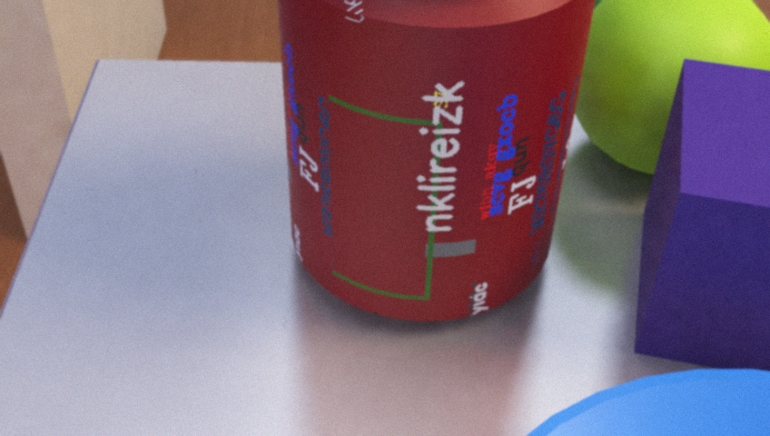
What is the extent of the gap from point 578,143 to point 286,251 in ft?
0.355

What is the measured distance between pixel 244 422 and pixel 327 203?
5.9cm

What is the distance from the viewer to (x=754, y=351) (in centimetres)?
26.1

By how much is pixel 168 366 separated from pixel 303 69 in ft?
0.289

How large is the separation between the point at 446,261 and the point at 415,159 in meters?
0.034

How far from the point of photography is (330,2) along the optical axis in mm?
215

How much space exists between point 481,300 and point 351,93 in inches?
2.91

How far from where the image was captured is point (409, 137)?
22.9cm

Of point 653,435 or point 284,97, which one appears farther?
point 284,97

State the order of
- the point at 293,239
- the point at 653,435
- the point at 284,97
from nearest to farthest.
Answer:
the point at 653,435 < the point at 284,97 < the point at 293,239

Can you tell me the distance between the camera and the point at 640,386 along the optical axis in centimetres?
23.5

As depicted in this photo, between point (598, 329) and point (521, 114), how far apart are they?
0.077 meters

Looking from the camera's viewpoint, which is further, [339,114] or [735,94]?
[735,94]

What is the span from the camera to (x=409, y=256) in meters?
0.254

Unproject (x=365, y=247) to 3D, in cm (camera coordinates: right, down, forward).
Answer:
(-0.5, 0.8, 25.7)

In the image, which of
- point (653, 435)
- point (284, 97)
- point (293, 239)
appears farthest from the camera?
point (293, 239)

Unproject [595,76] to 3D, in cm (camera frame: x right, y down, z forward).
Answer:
(6.3, -4.2, 30.1)

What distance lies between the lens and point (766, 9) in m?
1.940

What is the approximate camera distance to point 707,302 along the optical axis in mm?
253

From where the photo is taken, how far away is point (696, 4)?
292 millimetres

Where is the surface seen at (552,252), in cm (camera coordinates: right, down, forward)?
(5.0, 1.0, 30.0)

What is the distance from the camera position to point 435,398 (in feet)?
0.850

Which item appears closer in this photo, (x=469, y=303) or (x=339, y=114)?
(x=339, y=114)
